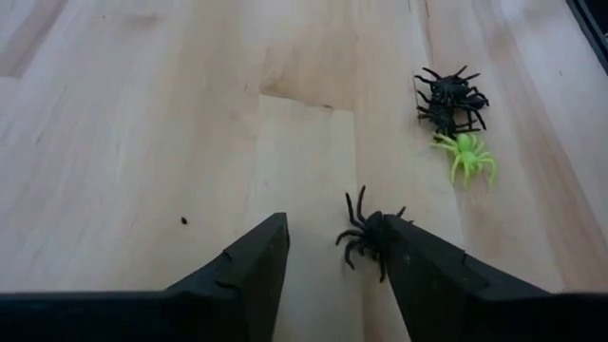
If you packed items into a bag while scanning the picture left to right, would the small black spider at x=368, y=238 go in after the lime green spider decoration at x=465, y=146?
No.
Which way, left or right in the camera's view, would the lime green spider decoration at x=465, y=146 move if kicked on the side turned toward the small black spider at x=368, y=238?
Right.
